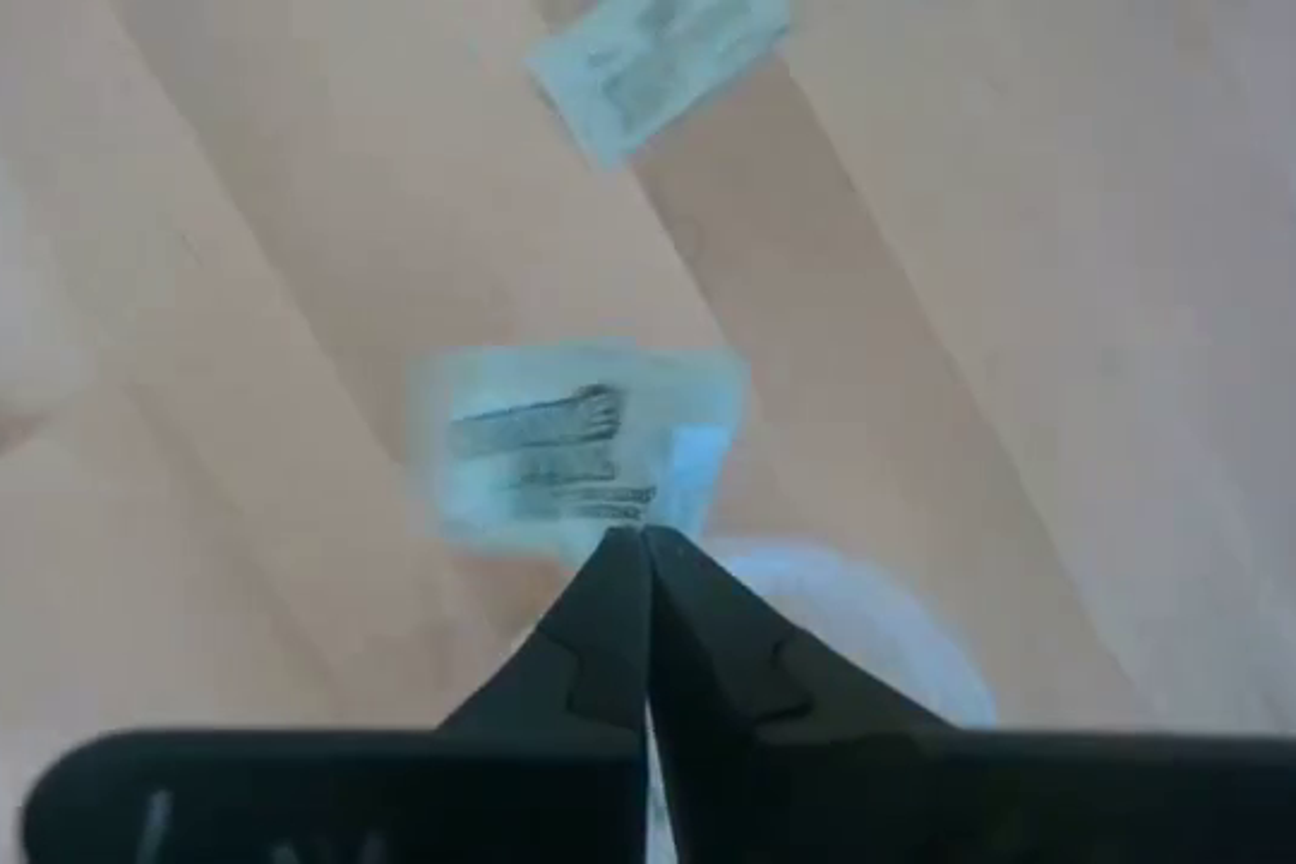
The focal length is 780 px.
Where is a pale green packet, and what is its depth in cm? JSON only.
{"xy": [572, 433], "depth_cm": 20.6}
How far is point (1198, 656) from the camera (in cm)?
20.6
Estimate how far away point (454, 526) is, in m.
0.210
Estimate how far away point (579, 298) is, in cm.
20.4
